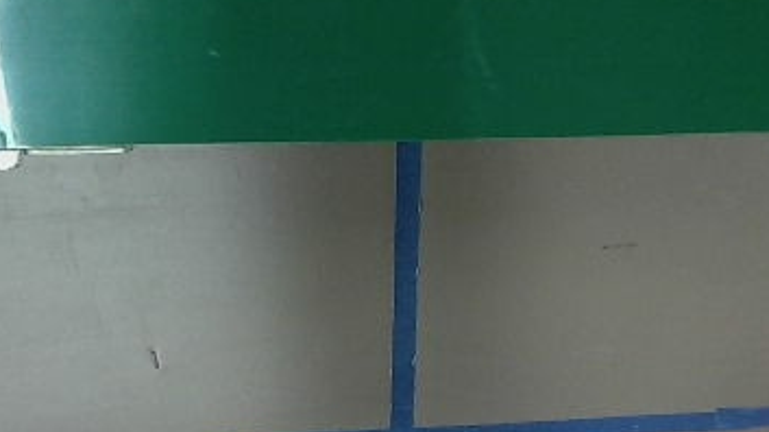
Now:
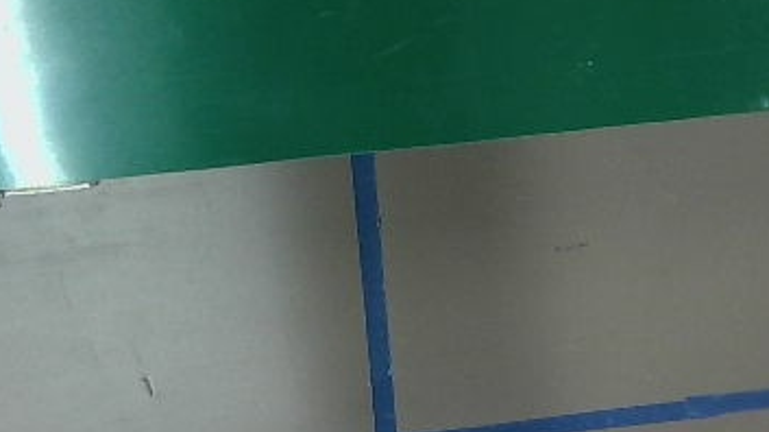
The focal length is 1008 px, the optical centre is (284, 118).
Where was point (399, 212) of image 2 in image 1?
[442, 195]
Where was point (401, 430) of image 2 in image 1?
[418, 422]
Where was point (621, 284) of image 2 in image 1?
[666, 288]
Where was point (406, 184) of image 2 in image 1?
[452, 166]
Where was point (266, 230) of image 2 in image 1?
[297, 203]
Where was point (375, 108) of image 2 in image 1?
[449, 89]
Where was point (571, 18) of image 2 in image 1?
[675, 8]
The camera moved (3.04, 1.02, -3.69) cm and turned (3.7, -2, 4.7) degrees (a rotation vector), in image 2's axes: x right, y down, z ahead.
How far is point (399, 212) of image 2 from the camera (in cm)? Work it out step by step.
Same point in image 1: (442, 195)
Lens distortion: small
Corrected for the turn = (442, 195) rotated by (-3.7, 2, -4.7) degrees = (488, 247)
Disparity in x = 488 - 399 = 89 px
Pixels from centre = 488 - 284 = 204 px
Depth = (focal length · move right - pixels from centre · move ahead) / disparity = (1008 · 3.04 - 204 · (-3.69)) / 89 = (3064.32 - (-752.76)) / 89 = 3817.08 / 89 = 42.9 cm
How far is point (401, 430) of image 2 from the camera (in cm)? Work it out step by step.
Same point in image 1: (418, 422)
Lens distortion: small
Corrected for the turn = (418, 422) rotated by (-3.7, 2, -4.7) degrees = (485, 483)
Disparity in x = 485 - 401 = 84 px
Pixels from centre = 485 - 284 = 201 px
Depth = (focal length · move right - pixels from centre · move ahead) / disparity = (1008 · 3.04 - 201 · (-3.69)) / 84 = (3064.32 - (-741.69)) / 84 = 3806.01 / 84 = 45.3 cm
